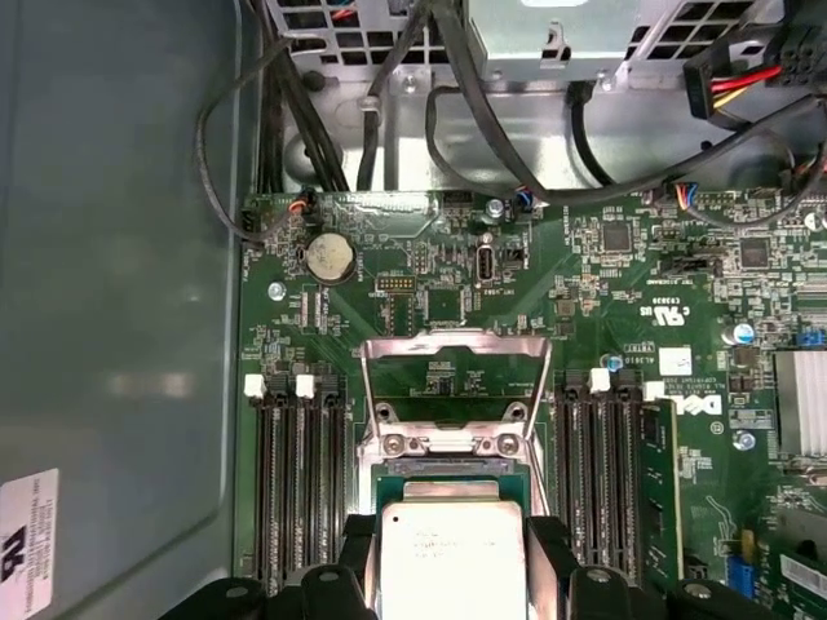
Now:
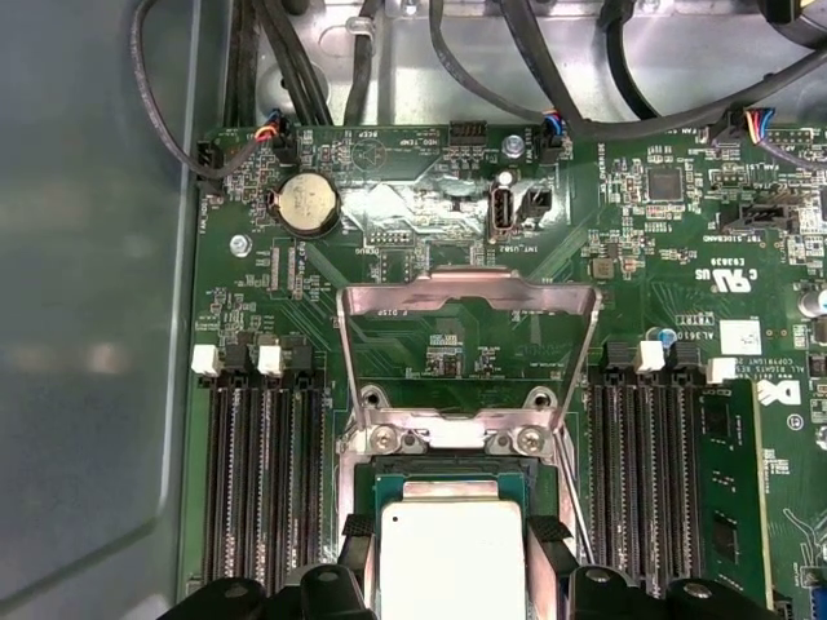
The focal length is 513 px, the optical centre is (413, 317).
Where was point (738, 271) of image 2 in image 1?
[674, 308]
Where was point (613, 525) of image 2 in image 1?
[572, 509]
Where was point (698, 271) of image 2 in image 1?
[642, 309]
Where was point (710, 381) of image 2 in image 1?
[645, 399]
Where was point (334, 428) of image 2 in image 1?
[354, 436]
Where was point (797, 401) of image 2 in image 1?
[719, 411]
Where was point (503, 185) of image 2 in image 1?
[485, 244]
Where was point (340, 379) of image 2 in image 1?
[358, 397]
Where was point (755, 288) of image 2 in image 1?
[687, 322]
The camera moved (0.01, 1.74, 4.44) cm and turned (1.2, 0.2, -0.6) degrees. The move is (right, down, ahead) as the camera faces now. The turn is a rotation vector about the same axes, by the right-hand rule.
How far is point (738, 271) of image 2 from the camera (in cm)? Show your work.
Match in image 1: (674, 308)
Lens distortion: small
With the camera's turn undone = (674, 308) rotated by (-1.2, -0.2, 0.6) degrees = (672, 321)
Shift in x = 672 - 738 = -66 px
Pixels from centre = 672 - 413 = 259 px
Depth = (focal length * move right - pixels from centre * move ahead) / shift = (513 * 0.01 - 259 * 4.44) / (-66) = (5.13 - 1149.96) / (-66) = -1144.83 / (-66) = 17.3 cm
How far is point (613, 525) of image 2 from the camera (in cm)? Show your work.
Match in image 1: (572, 509)
Lens distortion: small
With the camera's turn undone = (572, 509) rotated by (-1.2, -0.2, 0.6) degrees = (569, 523)
Shift in x = 569 - 613 = -44 px
Pixels from centre = 569 - 413 = 156 px
Depth = (focal length * move right - pixels from centre * move ahead) / shift = (513 * 0.01 - 156 * 4.44) / (-44) = (5.13 - 692.64) / (-44) = -687.51 / (-44) = 15.6 cm
